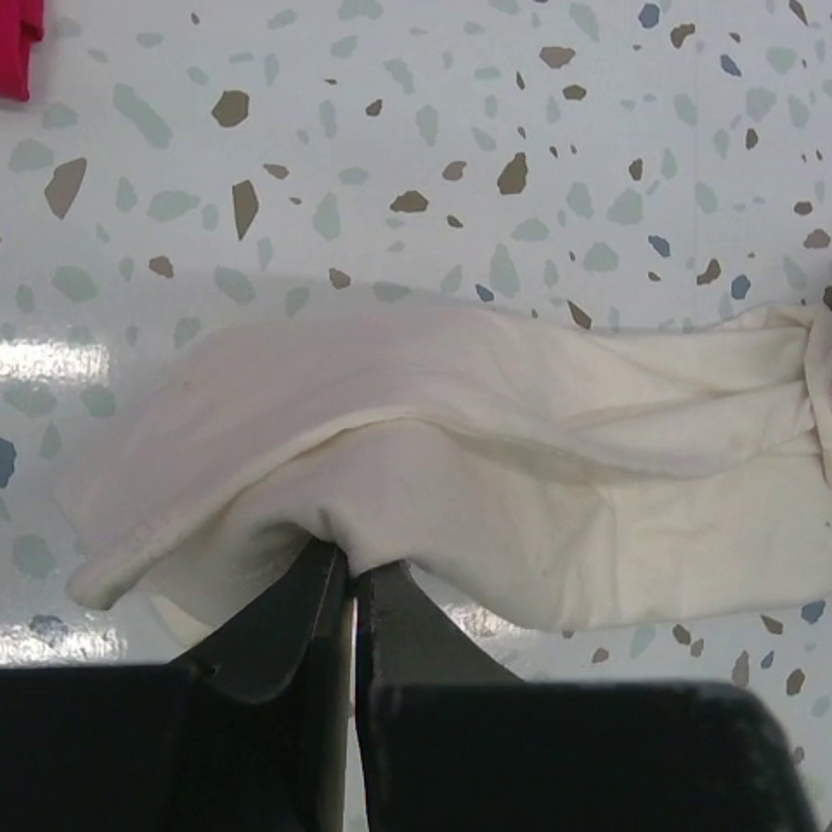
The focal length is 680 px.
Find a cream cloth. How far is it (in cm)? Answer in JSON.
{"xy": [583, 477], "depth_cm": 32.2}
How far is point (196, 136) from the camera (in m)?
0.297
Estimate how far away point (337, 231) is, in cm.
31.4
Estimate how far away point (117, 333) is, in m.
0.286
